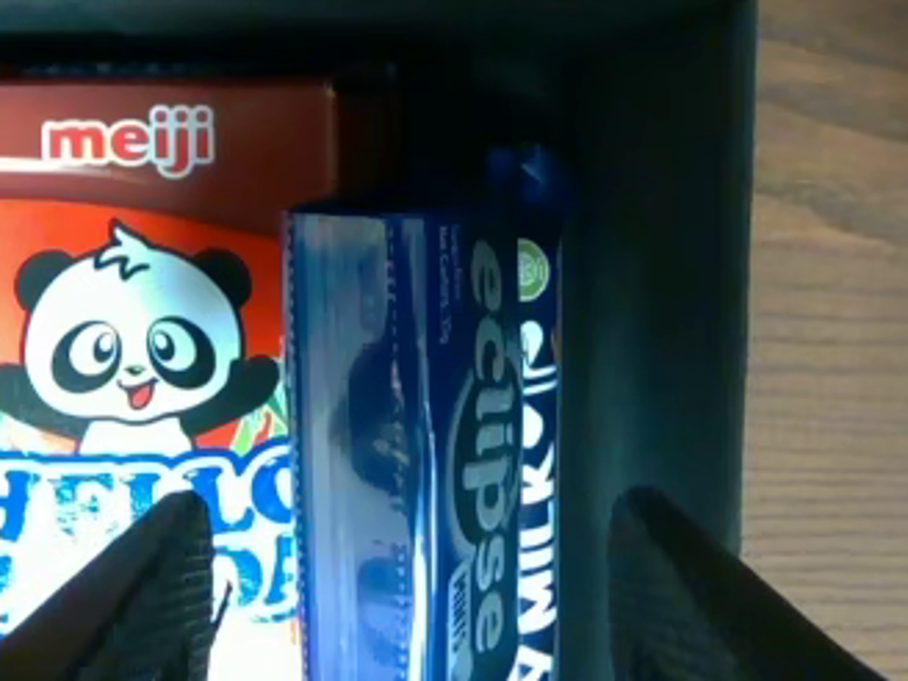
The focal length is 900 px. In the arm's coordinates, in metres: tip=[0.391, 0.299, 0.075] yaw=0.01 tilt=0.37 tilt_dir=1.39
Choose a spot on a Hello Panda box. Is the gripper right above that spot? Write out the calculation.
Hello Panda box: at (109, 189)
Spot straight below the gripper: (387, 503)
Error right in the picture ≈ -0.038 m
Error up in the picture ≈ 0.038 m
Picture right, in the arm's axes = (cos(yaw), sin(yaw)) = (cos(0.01), sin(0.01)) = (1.000, 0.010)
Picture up, in the arm's axes = (-sin(yaw), cos(yaw)) = (-0.010, 1.000)
Move = error right × picture right + error up × picture up = -0.038 × (1.000, 0.010) + 0.038 × (-0.010, 1.000) = (-0.038, 0.038) m
Goal = tip + move = (0.391, 0.299) + (-0.038, 0.038) = (0.353, 0.337) m
Length of the move = √((-0.038)² + 0.038²) = 0.054 m
Lined up (within 0.02 m)? 0.054 ≥ 0.02, so no
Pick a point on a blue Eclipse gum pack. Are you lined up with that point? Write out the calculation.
Blue Eclipse gum pack: at (402, 361)
Spot straight below the gripper: (387, 503)
Error right in the picture ≈ 0.001 m
Error up in the picture ≈ 0.018 m
Picture right, in the arm's axes = (cos(yaw), sin(yaw)) = (cos(0.01), sin(0.01)) = (1.000, 0.010)
Picture up, in the arm's axes = (-sin(yaw), cos(yaw)) = (-0.010, 1.000)
Move = error right × picture right + error up × picture up = 0.001 × (1.000, 0.010) + 0.018 × (-0.010, 1.000) = (0.001, 0.018) m
Goal = tip + move = (0.391, 0.299) + (0.001, 0.018) = (0.392, 0.317) m
Length of the move = √(0.001² + 0.018²) = 0.018 m
Lined up (within 0.02 m)? 0.018 < 0.02, so yes
